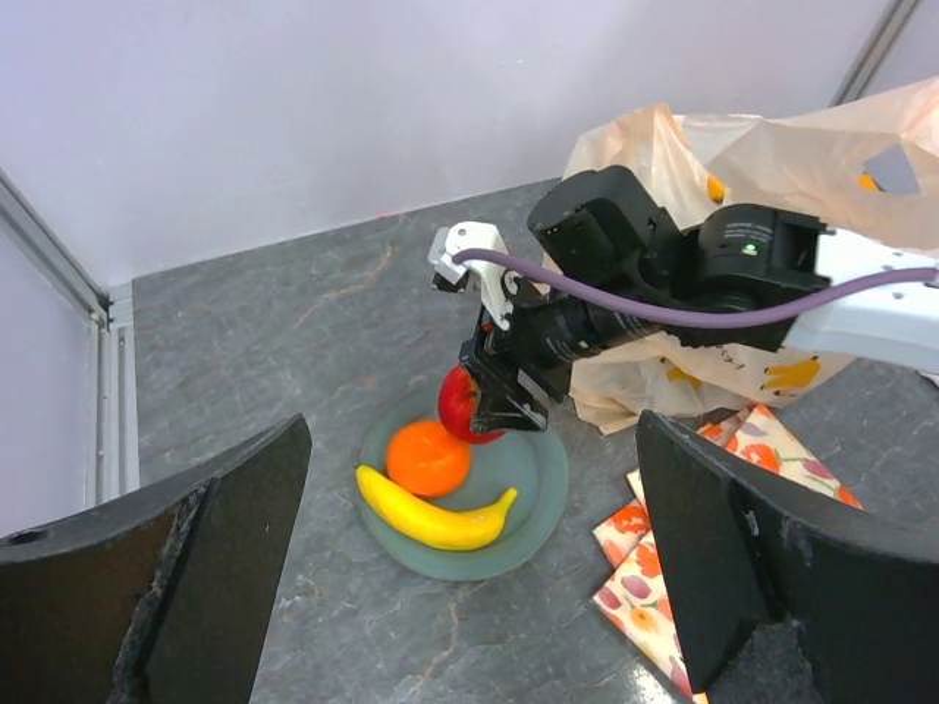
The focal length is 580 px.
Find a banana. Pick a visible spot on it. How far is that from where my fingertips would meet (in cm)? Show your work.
Where the fingertips would meet: pixel (471, 426), depth ≈ 14.9 cm
Banana: pixel (435, 527), depth ≈ 54.0 cm
Ahead = object depth − fingertip depth = 54.0 − 14.9 = 39.1 cm
Right of the fingertips ≈ -3.9 cm
Down from the fingertips ≈ 14.4 cm
Distance = √(ahead² + right² + down²) = √(39.1² + (-3.9)² + 14.4²) = 41.8 cm
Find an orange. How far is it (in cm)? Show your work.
Pixel: (429, 462)
Opposite edges: (394, 435), (461, 483)
Size in pixels = √((461 − 394)² + (483 − 435)²) = 82 px
Actual size ≈ 8.3 cm
Distance from the camera = focal length × actual size / size in pixels = 580 × 8.3 / 82 = 58.7 cm
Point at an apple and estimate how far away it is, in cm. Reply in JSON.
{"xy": [458, 389], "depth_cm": 53.9}
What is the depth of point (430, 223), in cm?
82.8
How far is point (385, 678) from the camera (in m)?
0.512
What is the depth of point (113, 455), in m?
0.634
